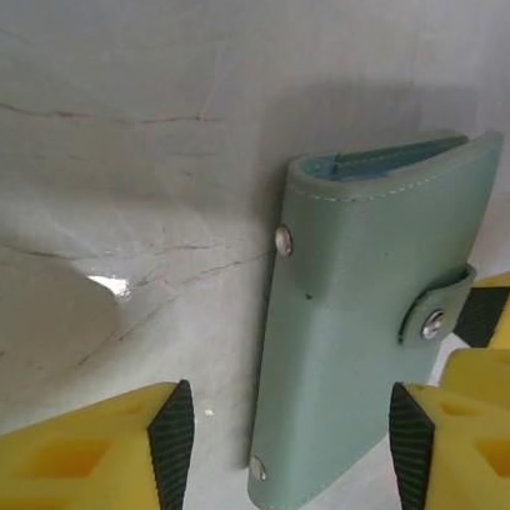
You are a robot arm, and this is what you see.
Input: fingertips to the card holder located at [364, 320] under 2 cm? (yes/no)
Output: no
